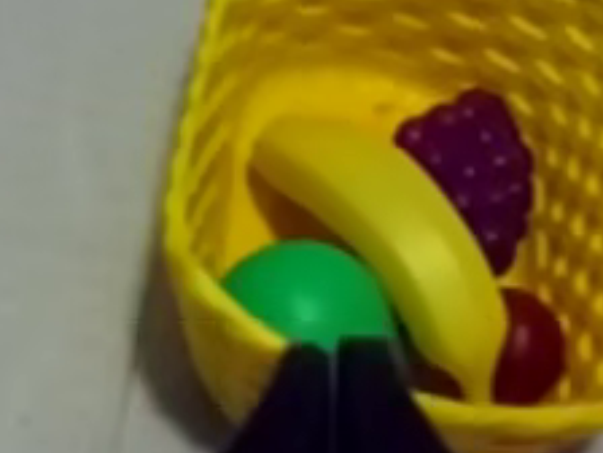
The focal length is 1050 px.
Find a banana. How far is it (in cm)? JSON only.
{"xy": [383, 211], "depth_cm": 34.8}
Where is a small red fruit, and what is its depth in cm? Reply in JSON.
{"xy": [528, 349], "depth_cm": 36.5}
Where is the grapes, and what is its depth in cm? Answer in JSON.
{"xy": [472, 157], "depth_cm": 40.2}
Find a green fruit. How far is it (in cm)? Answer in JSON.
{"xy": [305, 297], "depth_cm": 32.3}
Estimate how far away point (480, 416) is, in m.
0.275
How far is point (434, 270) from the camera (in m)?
0.338
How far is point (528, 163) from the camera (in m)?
0.412
